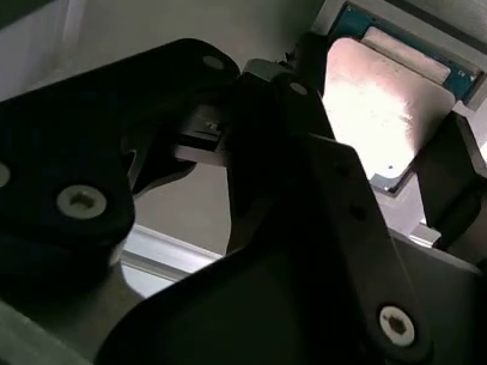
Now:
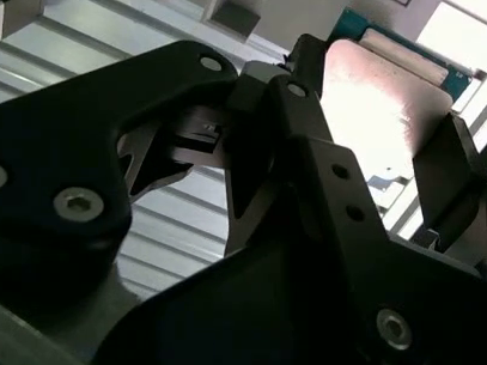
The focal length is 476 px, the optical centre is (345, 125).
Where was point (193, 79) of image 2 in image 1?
on the gripper
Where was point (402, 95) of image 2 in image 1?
moved
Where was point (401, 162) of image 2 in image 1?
moved
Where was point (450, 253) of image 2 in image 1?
on the gripper
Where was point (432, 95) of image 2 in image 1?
moved
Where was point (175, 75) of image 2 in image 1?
on the gripper
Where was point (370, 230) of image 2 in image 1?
on the gripper
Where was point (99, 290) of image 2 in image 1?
on the gripper
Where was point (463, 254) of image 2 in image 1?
on the gripper
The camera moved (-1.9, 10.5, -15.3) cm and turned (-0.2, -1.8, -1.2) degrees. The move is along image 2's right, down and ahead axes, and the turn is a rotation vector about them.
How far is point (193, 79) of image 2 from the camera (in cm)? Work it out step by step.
Same point in image 1: it moves with the camera, so can't triangulate
Depth ≈ 10.1 cm
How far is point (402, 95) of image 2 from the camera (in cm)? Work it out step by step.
Same point in image 1: it moved, so can't triangulate
Depth ≈ 14.8 cm
